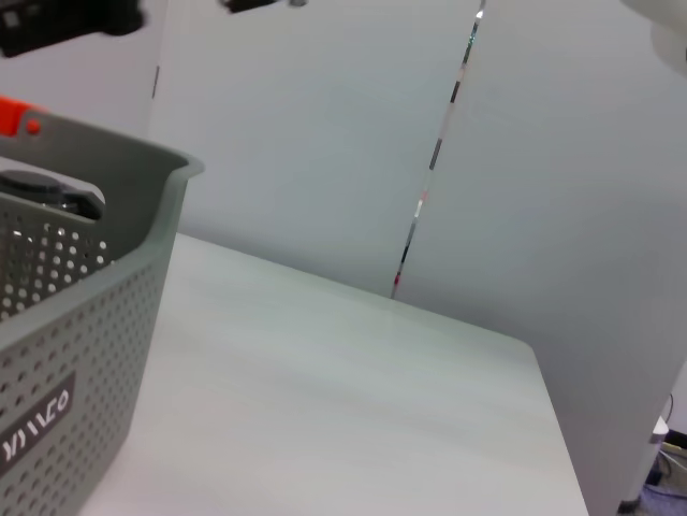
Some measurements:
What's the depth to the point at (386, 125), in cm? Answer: 88.3 cm
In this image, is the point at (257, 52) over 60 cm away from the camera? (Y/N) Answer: Y
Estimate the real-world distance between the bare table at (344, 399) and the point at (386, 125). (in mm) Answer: 426 mm
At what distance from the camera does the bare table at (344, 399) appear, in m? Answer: 0.597 m
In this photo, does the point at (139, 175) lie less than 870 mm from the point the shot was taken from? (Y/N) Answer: Y
